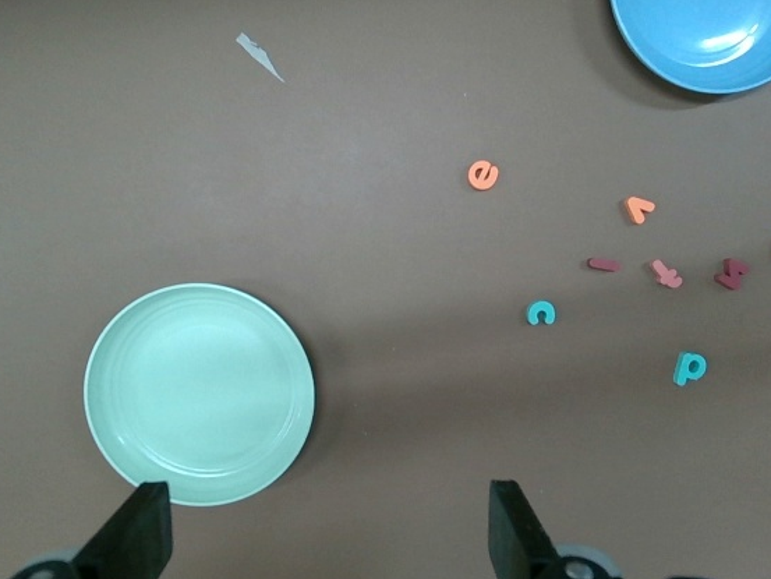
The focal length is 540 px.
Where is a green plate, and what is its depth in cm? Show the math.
Position in the image: (201, 387)
Edges: (96, 342), (301, 444)
Span in pixels = √((301 − 96)² + (444 − 342)²) = 229 px
True span ≈ 19.5 cm
Depth = focal length × true span ÷ span in pixels = 540 × 19.5 ÷ 229 = 46.0 cm
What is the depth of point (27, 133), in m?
0.461
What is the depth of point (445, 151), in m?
0.478
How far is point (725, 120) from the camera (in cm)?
48.7
